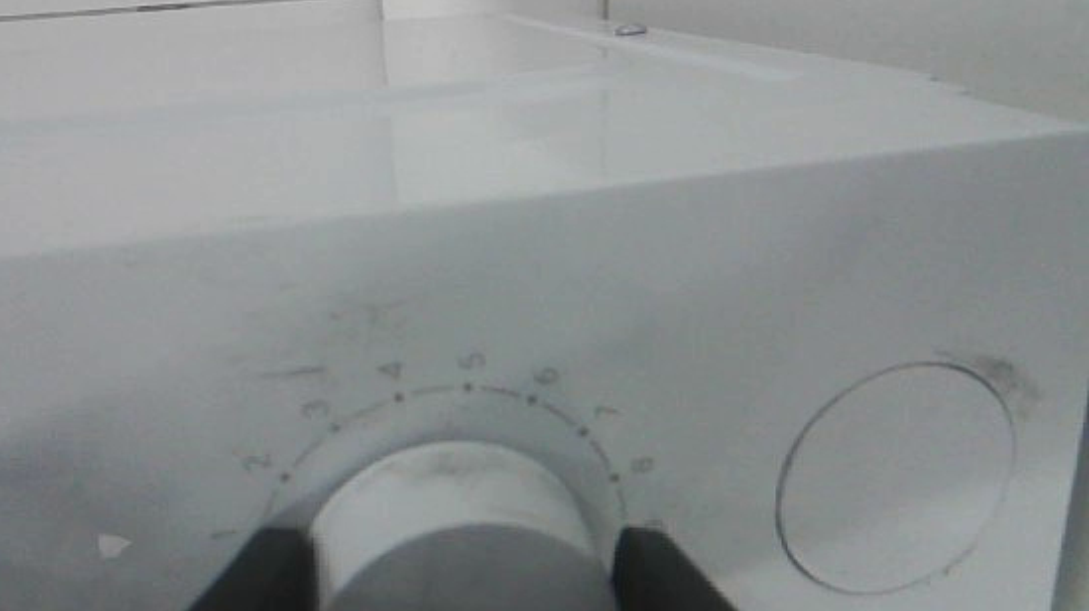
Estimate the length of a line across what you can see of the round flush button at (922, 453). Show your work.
Physical span ≈ 3.4 cm
Opposite edges: (804, 572), (989, 387)
Span in the image = √((989 - 804)² + (572 - 387)²) = 262 px
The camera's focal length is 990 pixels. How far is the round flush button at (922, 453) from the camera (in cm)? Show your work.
Distance = focal length × physical span / span in the image = 990 × 3.4 / 262 = 12.8 cm
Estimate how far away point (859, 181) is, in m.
0.113
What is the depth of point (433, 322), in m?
0.108
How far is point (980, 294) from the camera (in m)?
0.124
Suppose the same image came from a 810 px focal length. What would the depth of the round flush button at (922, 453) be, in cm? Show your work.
Distance = focal length × physical span / span in the image = 810 × 3.4 / 262 = 10.5 cm
